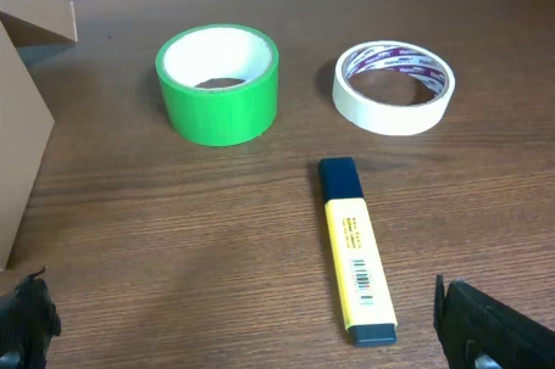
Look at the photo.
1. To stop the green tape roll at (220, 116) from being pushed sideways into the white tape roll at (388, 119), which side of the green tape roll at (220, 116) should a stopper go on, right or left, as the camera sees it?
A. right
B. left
A
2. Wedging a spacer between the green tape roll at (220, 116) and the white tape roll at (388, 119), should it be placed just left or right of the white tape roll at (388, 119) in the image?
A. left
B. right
A
